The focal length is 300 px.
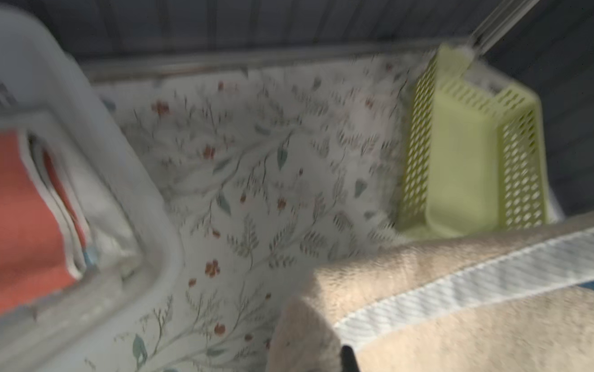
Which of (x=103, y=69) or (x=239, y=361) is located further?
(x=103, y=69)

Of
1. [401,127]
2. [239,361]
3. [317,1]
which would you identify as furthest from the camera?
[401,127]

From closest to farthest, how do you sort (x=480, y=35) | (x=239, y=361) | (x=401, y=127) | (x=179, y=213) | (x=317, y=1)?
(x=239, y=361) → (x=179, y=213) → (x=317, y=1) → (x=401, y=127) → (x=480, y=35)

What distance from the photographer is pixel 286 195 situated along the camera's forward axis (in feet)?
1.311

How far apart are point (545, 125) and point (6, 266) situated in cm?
82.9

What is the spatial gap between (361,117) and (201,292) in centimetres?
32.1

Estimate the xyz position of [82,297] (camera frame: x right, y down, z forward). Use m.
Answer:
(-0.186, 0.091, 0.290)

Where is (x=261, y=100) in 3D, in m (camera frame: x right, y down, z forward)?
(-0.047, -0.112, 0.436)

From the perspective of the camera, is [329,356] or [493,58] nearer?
[329,356]

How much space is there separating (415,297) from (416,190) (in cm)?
29.8

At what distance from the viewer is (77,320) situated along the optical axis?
0.289m

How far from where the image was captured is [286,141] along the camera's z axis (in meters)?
0.425

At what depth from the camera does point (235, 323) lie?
13.29 inches

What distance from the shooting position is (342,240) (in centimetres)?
39.8

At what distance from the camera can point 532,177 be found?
436 millimetres

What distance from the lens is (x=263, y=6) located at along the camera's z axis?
16.61 inches

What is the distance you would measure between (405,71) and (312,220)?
32.4 cm

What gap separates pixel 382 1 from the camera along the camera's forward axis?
47.8 centimetres

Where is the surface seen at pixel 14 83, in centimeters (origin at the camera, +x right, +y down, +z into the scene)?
(-25.7, -8.8, 31.5)

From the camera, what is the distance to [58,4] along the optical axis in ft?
1.136

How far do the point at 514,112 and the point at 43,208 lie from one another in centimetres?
65.3

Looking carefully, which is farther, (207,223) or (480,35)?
(480,35)

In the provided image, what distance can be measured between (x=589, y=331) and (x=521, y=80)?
25.20 inches
